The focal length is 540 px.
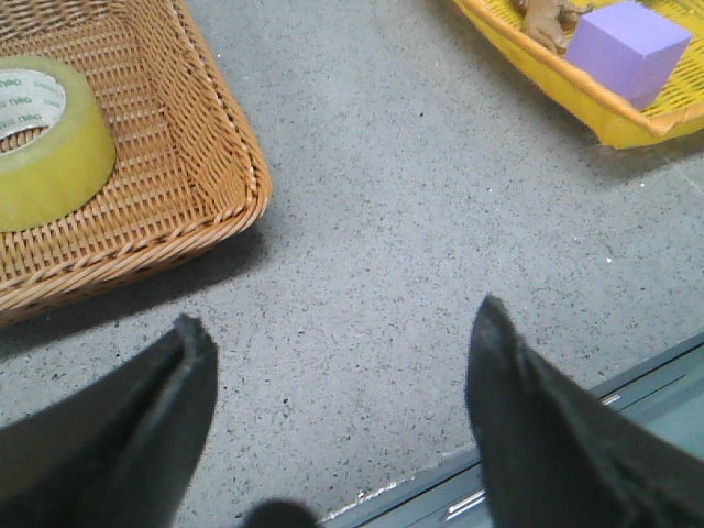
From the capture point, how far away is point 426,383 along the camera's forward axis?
1.013 feet

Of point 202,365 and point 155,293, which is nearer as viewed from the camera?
point 202,365

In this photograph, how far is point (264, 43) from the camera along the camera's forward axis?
1.628 ft

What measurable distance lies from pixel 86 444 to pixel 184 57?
1.179 feet

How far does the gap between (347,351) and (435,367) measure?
0.052 m

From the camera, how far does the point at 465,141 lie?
428mm

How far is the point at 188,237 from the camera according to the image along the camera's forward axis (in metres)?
0.281

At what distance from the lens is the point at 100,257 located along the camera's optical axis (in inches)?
10.68

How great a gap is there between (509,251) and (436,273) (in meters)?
0.055

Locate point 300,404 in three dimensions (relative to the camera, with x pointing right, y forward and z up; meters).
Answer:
(-0.029, 0.299, -0.091)

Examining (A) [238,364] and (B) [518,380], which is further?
(A) [238,364]

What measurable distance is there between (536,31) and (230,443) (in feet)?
1.330

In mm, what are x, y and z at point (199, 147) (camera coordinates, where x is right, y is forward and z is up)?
(-105, 369, 63)

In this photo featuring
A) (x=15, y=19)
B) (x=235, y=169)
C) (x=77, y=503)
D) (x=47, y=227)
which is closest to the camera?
(x=77, y=503)

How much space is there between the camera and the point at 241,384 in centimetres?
30.4

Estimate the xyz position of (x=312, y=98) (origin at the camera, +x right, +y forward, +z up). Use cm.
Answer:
(-3.4, 45.3, 11.8)

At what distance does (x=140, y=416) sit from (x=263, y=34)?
48.0 centimetres

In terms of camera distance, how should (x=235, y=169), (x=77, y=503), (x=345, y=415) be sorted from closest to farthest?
(x=77, y=503)
(x=345, y=415)
(x=235, y=169)

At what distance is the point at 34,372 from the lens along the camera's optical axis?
30.3cm

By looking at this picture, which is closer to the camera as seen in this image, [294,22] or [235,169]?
[235,169]

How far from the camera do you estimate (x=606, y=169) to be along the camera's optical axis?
415 mm

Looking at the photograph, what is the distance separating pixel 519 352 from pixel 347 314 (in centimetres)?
24.2

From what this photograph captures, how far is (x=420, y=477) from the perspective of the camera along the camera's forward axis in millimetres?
280
